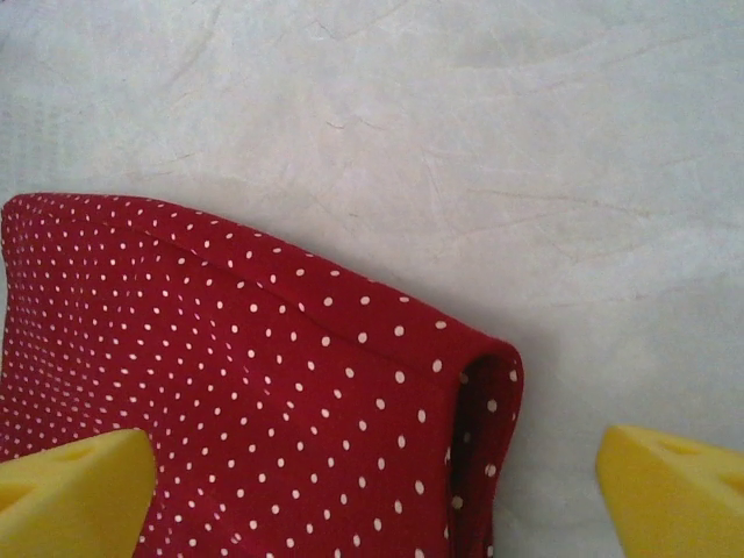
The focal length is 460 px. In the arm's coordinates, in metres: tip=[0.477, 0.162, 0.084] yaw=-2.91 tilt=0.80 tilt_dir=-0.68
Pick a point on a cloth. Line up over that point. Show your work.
Cloth: pixel (327, 417)
Where the gripper would land: (469, 417)
Error right in the picture ≈ -0.052 m
Error up in the picture ≈ -0.004 m
Picture right, in the arm's axes = (cos(yaw), sin(yaw)) = (cos(-2.91), sin(-2.91)) = (-0.973, -0.230)
Picture up, in the arm's axes = (-sin(yaw), cos(yaw)) = (0.230, -0.973)
Move = error right × picture right + error up × picture up = -0.052 × (-0.973, -0.230) + (-0.004) × (0.230, -0.973) = (0.050, 0.016) m
New position = tip + move = (0.477, 0.162) + (0.050, 0.016) = (0.527, 0.178) m
Length of the move = √(0.050² + 0.016²) = 0.052 m
Lined up before moving (within 0.02 m)? 0.052 ≥ 0.02, so no
